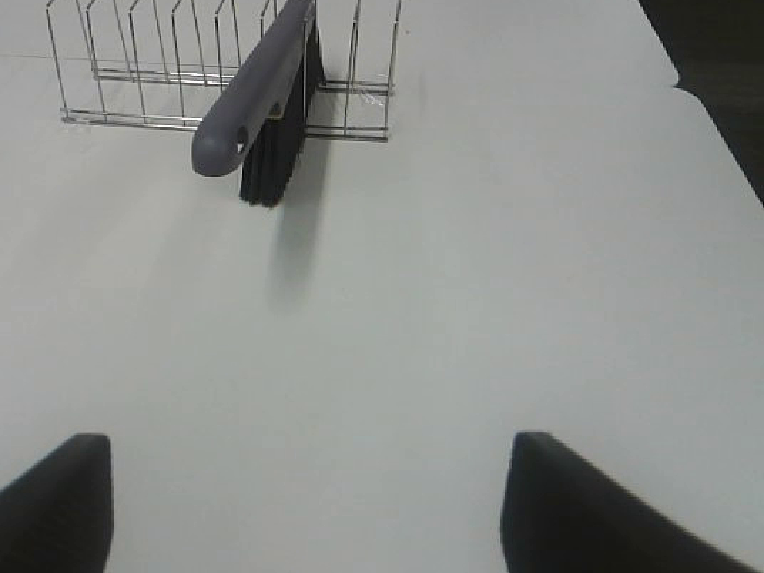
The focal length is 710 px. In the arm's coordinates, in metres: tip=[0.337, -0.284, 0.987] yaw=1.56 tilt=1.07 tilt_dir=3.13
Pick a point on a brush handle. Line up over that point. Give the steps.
Brush handle: pixel (255, 94)
Where the gripper would land: below the picture
Error right in the picture ≈ -0.026 m
Error up in the picture ≈ 0.340 m
Picture right, in the arm's axes = (cos(yaw), sin(yaw)) = (cos(1.56), sin(1.56)) = (0.011, 1.000)
Picture up, in the arm's axes = (-sin(yaw), cos(yaw)) = (-1.000, 0.011)
Move = error right × picture right + error up × picture up = -0.026 × (0.011, 1.000) + 0.340 × (-1.000, 0.011) = (-0.340, -0.022) m
Target = tip + move = (0.337, -0.284) + (-0.340, -0.022) = (-0.003, -0.306) m
Length of the move = √((-0.340)² + (-0.022)²) = 0.341 m
Lined up to begin with (within 0.02 m)? 0.341 ≥ 0.02, so no
